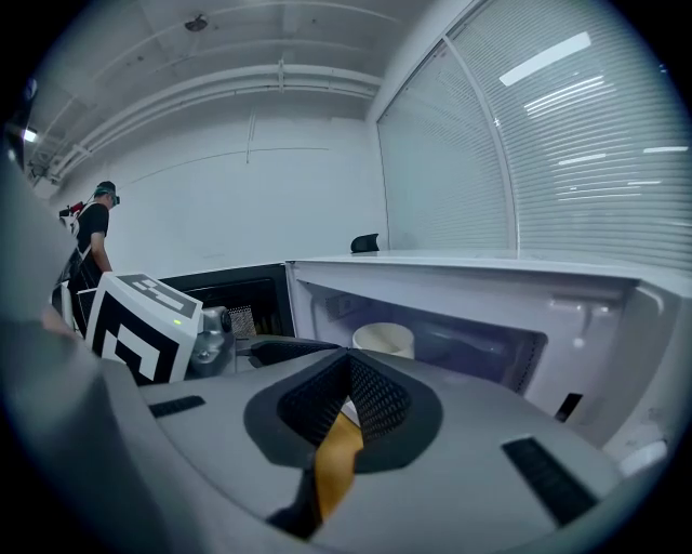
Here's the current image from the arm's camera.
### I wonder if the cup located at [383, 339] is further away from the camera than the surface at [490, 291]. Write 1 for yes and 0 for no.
1

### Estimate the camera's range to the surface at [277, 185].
Maybe 1.56 m.

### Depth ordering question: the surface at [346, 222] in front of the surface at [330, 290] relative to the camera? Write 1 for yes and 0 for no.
0

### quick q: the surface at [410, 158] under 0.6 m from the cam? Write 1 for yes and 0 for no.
0

